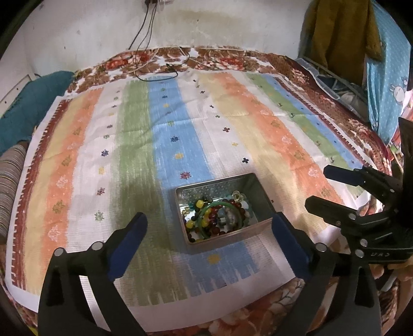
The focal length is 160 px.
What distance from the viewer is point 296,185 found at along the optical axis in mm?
344

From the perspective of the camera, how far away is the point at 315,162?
0.402 m

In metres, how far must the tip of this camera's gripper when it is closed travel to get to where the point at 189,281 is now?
0.155

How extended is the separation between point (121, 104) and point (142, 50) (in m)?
0.573

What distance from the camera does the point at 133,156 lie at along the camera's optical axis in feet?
1.121

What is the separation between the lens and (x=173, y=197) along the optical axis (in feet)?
0.968

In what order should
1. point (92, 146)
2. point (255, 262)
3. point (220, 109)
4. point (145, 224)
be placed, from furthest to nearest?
point (220, 109), point (92, 146), point (255, 262), point (145, 224)

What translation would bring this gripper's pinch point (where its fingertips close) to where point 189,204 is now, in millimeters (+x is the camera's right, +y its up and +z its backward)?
(-36, -28, -157)

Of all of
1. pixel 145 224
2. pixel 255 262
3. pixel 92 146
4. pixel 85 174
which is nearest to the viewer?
pixel 145 224

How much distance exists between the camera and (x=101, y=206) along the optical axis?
10.02 inches

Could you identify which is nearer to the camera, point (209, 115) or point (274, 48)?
point (209, 115)

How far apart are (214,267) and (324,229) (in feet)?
0.821

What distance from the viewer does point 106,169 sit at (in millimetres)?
310

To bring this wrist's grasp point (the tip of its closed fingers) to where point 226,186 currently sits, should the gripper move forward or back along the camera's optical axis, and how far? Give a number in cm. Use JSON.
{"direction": "forward", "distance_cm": 14.9}

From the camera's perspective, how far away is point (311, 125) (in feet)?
1.755

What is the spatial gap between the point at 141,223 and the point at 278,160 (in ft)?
1.220

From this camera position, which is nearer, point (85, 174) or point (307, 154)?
point (85, 174)

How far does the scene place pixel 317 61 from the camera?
822mm

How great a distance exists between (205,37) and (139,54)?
0.442 meters

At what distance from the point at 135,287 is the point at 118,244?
19.2cm

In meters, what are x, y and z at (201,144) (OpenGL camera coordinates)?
(-0.019, 0.064, -0.388)

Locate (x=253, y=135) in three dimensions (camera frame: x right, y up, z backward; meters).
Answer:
(0.127, 0.100, -0.433)

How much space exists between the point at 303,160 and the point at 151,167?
40.6 centimetres

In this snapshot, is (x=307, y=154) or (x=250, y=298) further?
(x=307, y=154)

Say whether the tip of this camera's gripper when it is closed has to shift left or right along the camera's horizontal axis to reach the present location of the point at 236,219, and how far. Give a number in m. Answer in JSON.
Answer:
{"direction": "right", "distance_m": 0.048}

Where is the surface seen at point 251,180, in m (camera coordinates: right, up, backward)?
(0.075, -0.019, -0.280)

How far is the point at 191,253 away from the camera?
22.7 cm
